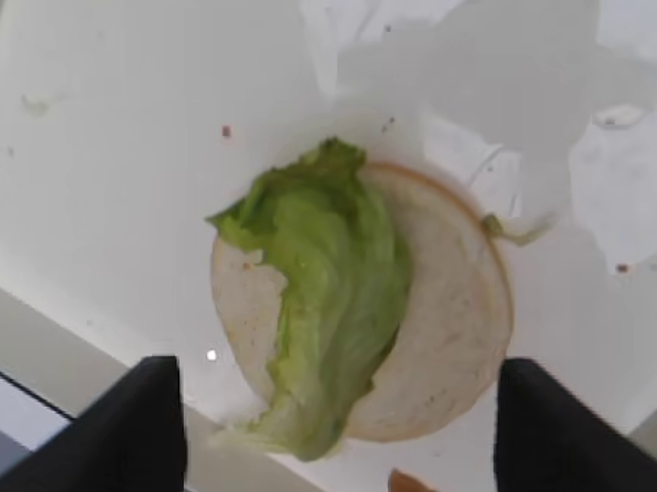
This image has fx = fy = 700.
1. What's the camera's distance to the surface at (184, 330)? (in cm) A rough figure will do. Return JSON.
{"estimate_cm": 25}
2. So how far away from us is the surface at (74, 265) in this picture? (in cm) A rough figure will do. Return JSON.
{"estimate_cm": 25}
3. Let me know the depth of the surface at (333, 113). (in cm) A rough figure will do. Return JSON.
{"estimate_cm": 20}
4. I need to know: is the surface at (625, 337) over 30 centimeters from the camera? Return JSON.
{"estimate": false}
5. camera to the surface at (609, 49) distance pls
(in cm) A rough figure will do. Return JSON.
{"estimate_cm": 18}
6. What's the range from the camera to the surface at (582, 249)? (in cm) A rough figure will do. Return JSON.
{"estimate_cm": 20}
